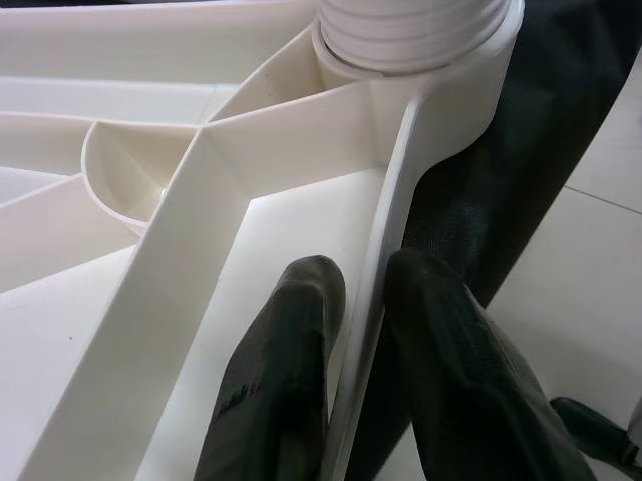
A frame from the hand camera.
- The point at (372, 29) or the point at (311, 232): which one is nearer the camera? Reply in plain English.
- Of the two, the point at (372, 29) and the point at (311, 232), the one nearest the camera is the point at (372, 29).
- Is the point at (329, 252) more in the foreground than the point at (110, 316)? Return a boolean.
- false
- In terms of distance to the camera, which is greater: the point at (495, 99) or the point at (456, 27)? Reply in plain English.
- Between the point at (495, 99) and the point at (456, 27), the object deeper in the scene is the point at (495, 99).
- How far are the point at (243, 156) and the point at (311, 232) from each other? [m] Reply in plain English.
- Taking depth into account, the point at (243, 156) and the point at (311, 232) are 0.033 m apart.
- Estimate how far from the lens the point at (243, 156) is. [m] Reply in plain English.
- The point at (243, 156) is at a depth of 0.133 m.
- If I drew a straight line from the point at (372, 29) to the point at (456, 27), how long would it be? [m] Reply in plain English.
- Straight-line distance, the point at (372, 29) to the point at (456, 27): 0.019 m.
